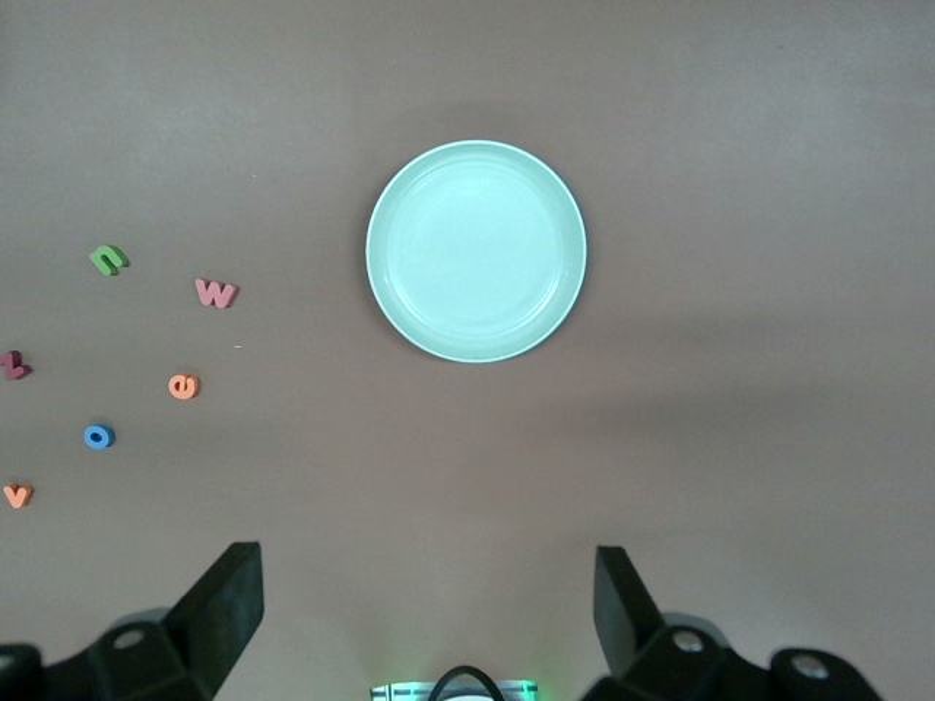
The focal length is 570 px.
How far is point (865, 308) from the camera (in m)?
0.552
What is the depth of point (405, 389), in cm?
56.7
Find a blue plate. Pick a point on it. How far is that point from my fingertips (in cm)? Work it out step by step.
Where the fingertips would meet: pixel (433, 558), depth ≈ 16.4 cm
Blue plate: pixel (475, 234), depth ≈ 52.3 cm
Forward = object depth - fingertip depth = 52.3 - 16.4 = 35.9 cm
Right of the fingertips ≈ 1.5 cm
Down from the fingertips ≈ -16.9 cm
Distance = √(forward² + right² + down²) = √(35.9² + 1.5² + (-16.9)²) = 39.7 cm
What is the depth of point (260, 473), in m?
0.589
